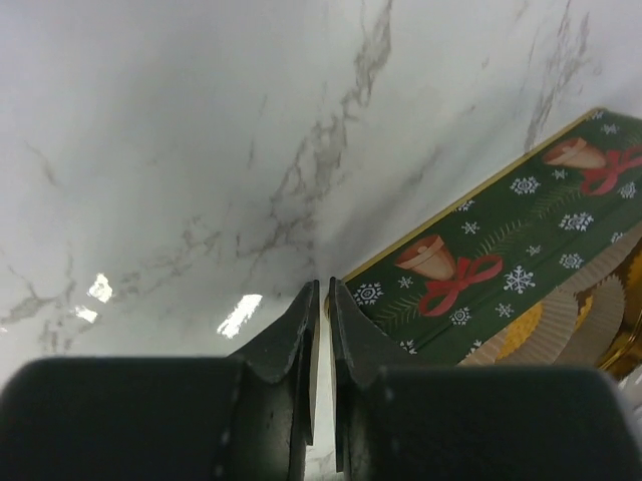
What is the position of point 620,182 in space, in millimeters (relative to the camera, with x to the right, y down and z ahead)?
(117, -23, 155)

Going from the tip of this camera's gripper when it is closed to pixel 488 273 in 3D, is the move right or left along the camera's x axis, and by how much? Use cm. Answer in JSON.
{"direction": "right", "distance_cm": 5.9}

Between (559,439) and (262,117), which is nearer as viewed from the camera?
(559,439)

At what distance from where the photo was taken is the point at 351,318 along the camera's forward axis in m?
0.105

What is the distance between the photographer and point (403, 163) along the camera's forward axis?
14.4cm

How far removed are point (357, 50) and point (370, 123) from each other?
0.076 feet

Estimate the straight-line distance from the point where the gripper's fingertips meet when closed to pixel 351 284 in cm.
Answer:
1.2

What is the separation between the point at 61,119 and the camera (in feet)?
0.290

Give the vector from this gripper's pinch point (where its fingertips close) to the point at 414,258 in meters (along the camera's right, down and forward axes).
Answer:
(0.036, -0.012, 0.004)

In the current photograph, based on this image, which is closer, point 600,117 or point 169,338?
point 169,338

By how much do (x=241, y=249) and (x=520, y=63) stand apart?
0.125 meters

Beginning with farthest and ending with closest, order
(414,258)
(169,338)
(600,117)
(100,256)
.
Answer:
(600,117), (414,258), (169,338), (100,256)

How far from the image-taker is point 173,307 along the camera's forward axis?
12.6 cm

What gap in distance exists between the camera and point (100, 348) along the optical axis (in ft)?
0.397

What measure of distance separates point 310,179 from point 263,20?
0.048 metres

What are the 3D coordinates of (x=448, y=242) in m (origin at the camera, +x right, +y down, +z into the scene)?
(0.047, 0.000, 0.153)

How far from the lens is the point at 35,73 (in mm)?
83

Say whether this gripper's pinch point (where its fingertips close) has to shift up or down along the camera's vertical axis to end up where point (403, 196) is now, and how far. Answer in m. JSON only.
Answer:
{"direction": "up", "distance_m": 0.036}

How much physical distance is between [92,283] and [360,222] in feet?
0.293

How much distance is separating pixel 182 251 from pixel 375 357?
70 millimetres

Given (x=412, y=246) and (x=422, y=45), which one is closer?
(x=422, y=45)

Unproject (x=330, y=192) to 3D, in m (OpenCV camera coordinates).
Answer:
(0.001, -0.017, 0.135)

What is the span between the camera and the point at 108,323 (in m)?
0.118

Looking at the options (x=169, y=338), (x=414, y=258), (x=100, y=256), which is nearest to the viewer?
(x=100, y=256)

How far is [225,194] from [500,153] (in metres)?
0.119

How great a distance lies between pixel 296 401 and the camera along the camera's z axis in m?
0.085

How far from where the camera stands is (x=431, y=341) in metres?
0.130
